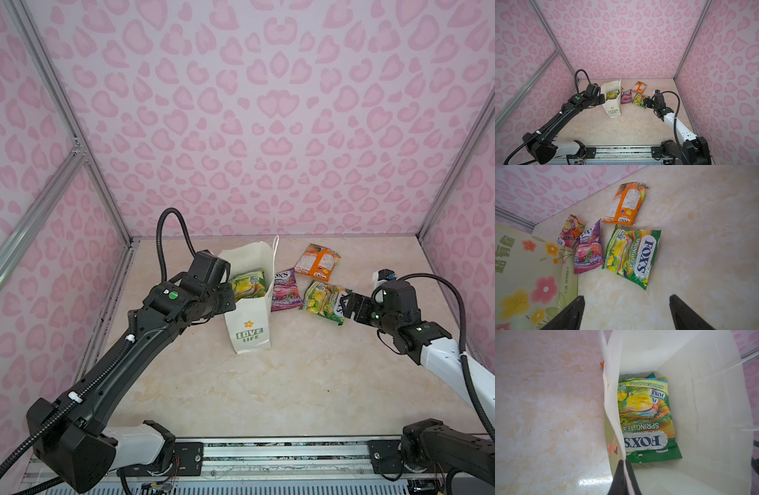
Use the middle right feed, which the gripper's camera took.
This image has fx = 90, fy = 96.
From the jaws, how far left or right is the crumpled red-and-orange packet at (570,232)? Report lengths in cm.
left: 21.7cm
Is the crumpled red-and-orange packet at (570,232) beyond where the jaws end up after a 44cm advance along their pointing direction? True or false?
false
